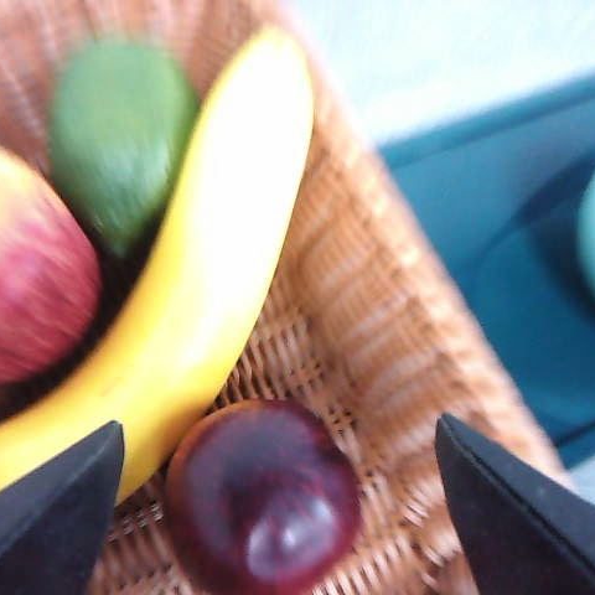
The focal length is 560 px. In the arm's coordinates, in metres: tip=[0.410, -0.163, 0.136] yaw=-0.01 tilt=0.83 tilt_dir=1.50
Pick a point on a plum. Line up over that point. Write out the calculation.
Plum: pixel (262, 496)
Going straight down, the gripper lands at: (278, 465)
Error right in the image ≈ -0.004 m
Error up in the image ≈ -0.008 m
Image right, in the arm's axes = (cos(yaw), sin(yaw)) = (cos(-0.01), sin(-0.01)) = (1.000, -0.010)
Image up, in the arm's axes = (-sin(yaw), cos(yaw)) = (0.010, 1.000)
Move = error right × image right + error up × image up = -0.004 × (1.000, -0.010) + (-0.008) × (0.010, 1.000) = (-0.004, -0.008) m
Target = tip + move = (0.410, -0.163) + (-0.004, -0.008) = (0.406, -0.171) m
Distance to move = √((-0.004)² + (-0.008)²) = 0.009 m
Lined up before the move (within 0.02 m)? 0.009 < 0.02, so yes
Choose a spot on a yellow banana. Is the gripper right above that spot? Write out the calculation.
Yellow banana: pixel (198, 285)
Going straight down, the gripper lands at: (278, 465)
Error right in the image ≈ -0.026 m
Error up in the image ≈ 0.060 m
Image right, in the arm's axes = (cos(yaw), sin(yaw)) = (cos(-0.01), sin(-0.01)) = (1.000, -0.010)
Image up, in the arm's axes = (-sin(yaw), cos(yaw)) = (0.010, 1.000)
Move = error right × image right + error up × image up = -0.026 × (1.000, -0.010) + 0.060 × (0.010, 1.000) = (-0.025, 0.060) m
Target = tip + move = (0.410, -0.163) + (-0.025, 0.060) = (0.385, -0.103) m
Distance to move = √((-0.025)² + 0.060²) = 0.065 m
Lined up (within 0.02 m)? 0.065 ≥ 0.02, so no
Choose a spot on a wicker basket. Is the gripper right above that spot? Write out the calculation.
Wicker basket: pixel (372, 322)
Going straight down, the gripper lands at: (278, 465)
Error right in the image ≈ 0.036 m
Error up in the image ≈ 0.055 m
Image right, in the arm's axes = (cos(yaw), sin(yaw)) = (cos(-0.01), sin(-0.01)) = (1.000, -0.010)
Image up, in the arm's axes = (-sin(yaw), cos(yaw)) = (0.010, 1.000)
Move = error right × image right + error up × image up = 0.036 × (1.000, -0.010) + 0.055 × (0.010, 1.000) = (0.037, 0.055) m
Target = tip + move = (0.410, -0.163) + (0.037, 0.055) = (0.447, -0.108) m
Distance to move = √(0.037² + 0.055²) = 0.066 m
Lined up (within 0.02 m)? 0.066 ≥ 0.02, so no
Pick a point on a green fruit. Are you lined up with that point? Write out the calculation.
Green fruit: pixel (117, 124)
Going straight down, the gripper lands at: (278, 465)
Error right in the image ≈ -0.056 m
Error up in the image ≈ 0.116 m
Image right, in the arm's axes = (cos(yaw), sin(yaw)) = (cos(-0.01), sin(-0.01)) = (1.000, -0.010)
Image up, in the arm's axes = (-sin(yaw), cos(yaw)) = (0.010, 1.000)
Move = error right × image right + error up × image up = -0.056 × (1.000, -0.010) + 0.116 × (0.010, 1.000) = (-0.055, 0.117) m
Target = tip + move = (0.410, -0.163) + (-0.055, 0.117) = (0.355, -0.046) m
Distance to move = √((-0.055)² + 0.117²) = 0.129 m
Lined up (within 0.02 m)? 0.129 ≥ 0.02, so no
